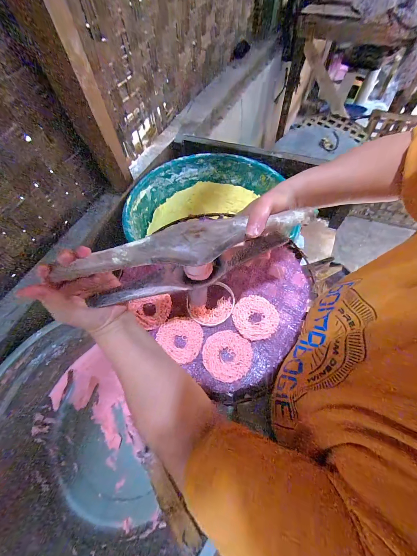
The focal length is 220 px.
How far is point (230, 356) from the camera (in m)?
0.364
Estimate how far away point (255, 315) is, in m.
0.389
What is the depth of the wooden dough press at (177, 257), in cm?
29.2
